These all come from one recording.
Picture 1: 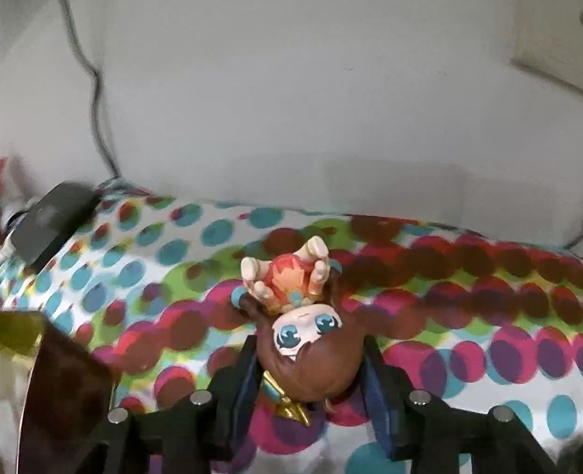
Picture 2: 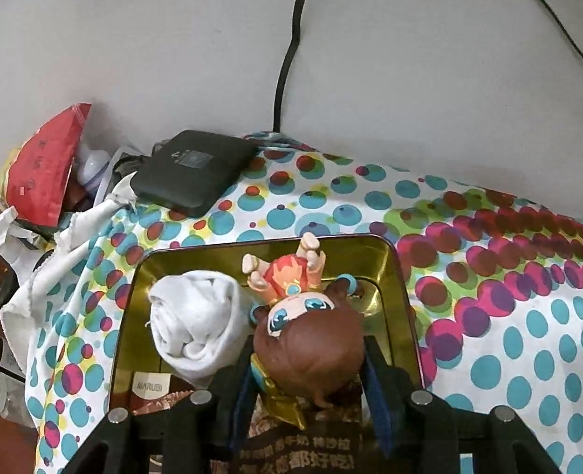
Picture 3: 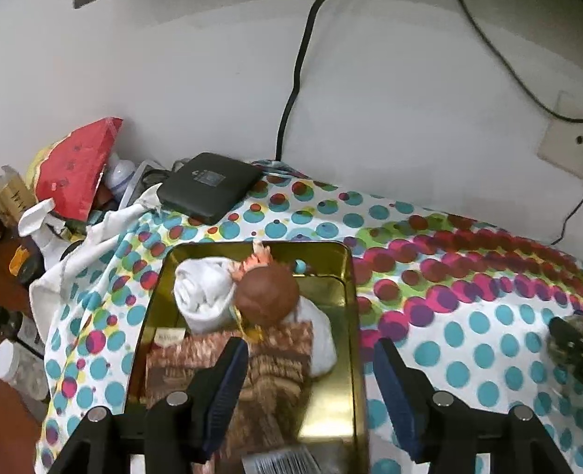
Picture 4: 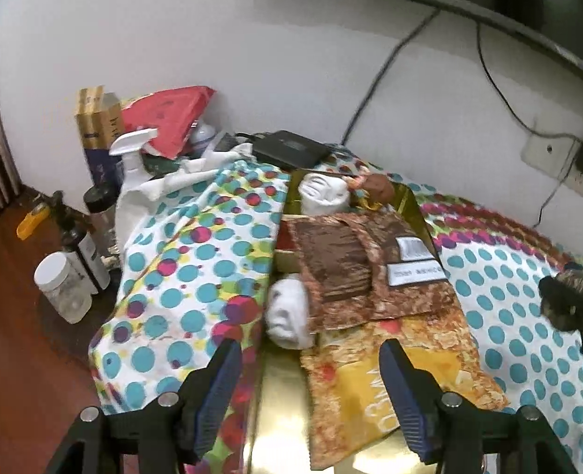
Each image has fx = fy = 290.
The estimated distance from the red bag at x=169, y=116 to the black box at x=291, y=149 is 25 cm.
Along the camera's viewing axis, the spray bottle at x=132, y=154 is 39 cm out.
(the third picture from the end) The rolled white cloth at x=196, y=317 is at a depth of 12 cm.
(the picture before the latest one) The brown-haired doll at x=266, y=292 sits 16 cm from the camera.
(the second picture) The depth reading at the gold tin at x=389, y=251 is 15 cm.
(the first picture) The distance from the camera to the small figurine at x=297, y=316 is 10 cm.
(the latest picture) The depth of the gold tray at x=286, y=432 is 17 cm.
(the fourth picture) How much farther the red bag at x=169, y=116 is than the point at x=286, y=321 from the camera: 28 cm.
